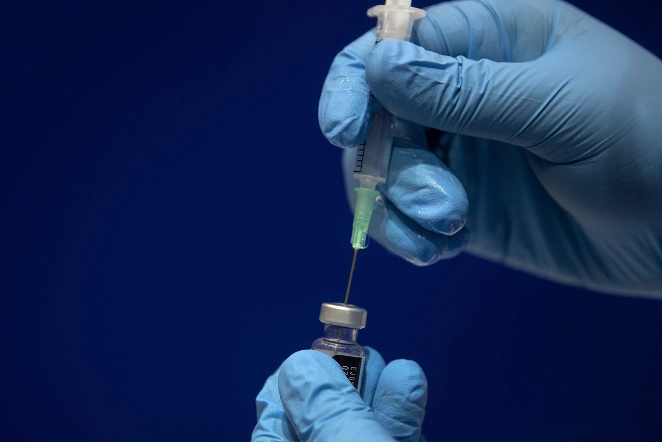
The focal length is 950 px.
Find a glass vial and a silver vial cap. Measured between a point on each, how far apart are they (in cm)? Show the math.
Glass vial: at (343, 338), depth ≈ 28.1 cm
Silver vial cap: at (343, 315), depth ≈ 26.5 cm
Difference across the image ≈ 0.8 cm
Depth difference = 28.1 - 26.5 = 1.6 cm
Straight-line distance = √(difference across the image² + depth difference²) = √(0.8² + 1.6²) = 1.8 cm
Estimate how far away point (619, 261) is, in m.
0.335
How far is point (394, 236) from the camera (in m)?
0.296
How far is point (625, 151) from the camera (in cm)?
28.0
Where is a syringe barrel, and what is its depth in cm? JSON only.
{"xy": [376, 149], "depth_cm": 28.5}
